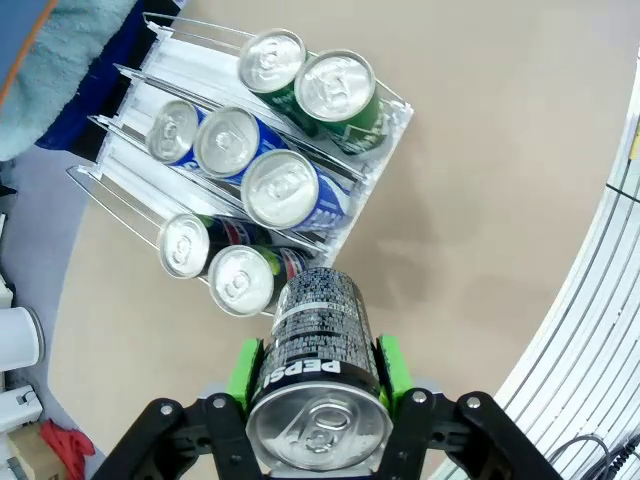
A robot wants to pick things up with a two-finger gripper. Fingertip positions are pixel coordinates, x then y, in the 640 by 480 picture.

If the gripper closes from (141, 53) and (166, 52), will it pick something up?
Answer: No

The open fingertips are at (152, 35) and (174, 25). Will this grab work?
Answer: Yes

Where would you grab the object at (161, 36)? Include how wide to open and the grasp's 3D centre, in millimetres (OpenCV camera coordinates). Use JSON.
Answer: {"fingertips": [[149, 34], [174, 33]], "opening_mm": 54, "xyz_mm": [-229, -297, 417]}

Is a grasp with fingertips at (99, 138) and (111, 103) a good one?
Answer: Yes

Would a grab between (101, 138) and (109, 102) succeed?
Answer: Yes

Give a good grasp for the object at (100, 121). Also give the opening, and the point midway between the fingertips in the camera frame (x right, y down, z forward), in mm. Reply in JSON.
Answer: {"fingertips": [[101, 130], [106, 110]], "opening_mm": 30, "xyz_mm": [-317, -177, 434]}

